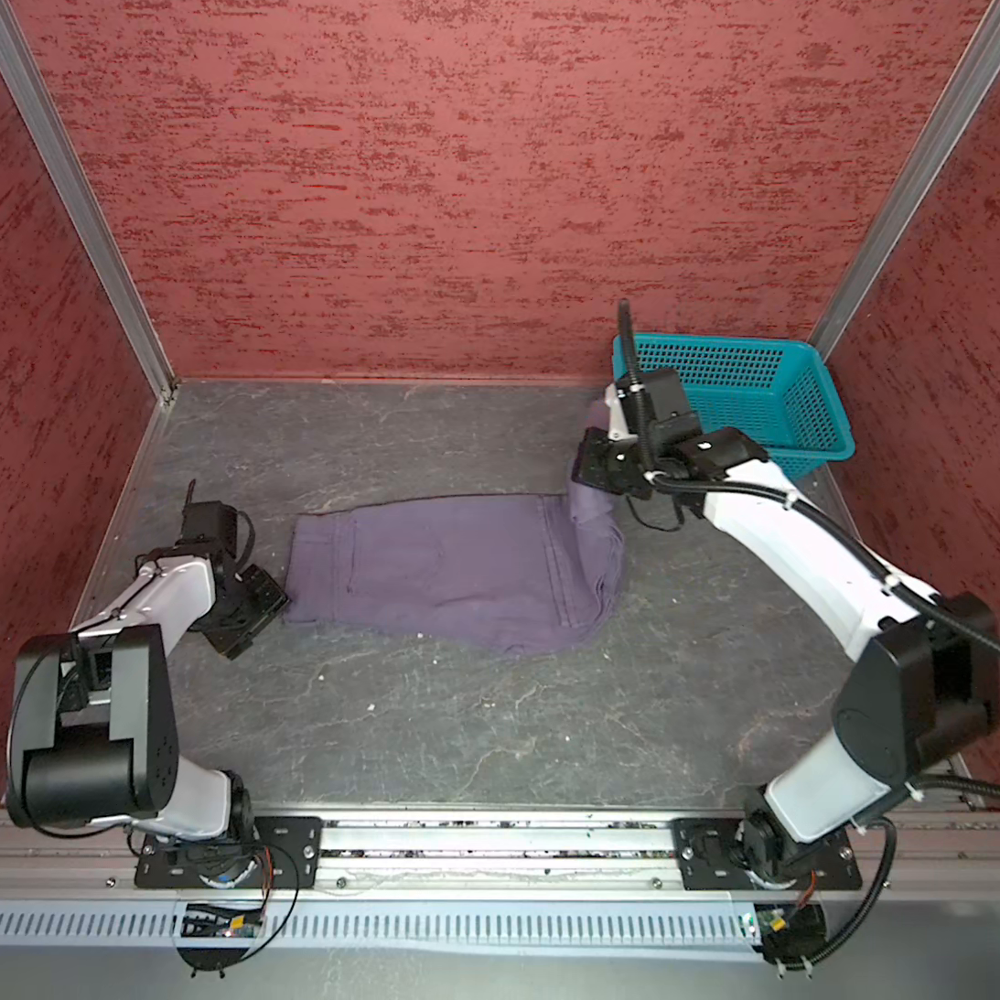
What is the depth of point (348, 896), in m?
0.737
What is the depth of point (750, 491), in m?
0.565
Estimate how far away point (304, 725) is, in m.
0.853
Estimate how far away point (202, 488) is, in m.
1.088
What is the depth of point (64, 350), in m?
0.963
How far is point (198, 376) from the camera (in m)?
1.269
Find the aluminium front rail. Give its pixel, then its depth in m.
(464, 865), 0.751 m
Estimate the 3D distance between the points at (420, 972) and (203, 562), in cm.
48.3
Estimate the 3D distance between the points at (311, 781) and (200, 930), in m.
0.180
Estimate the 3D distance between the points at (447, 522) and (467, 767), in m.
0.360
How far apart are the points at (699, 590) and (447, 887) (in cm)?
51.5
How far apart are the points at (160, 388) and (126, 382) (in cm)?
10.6
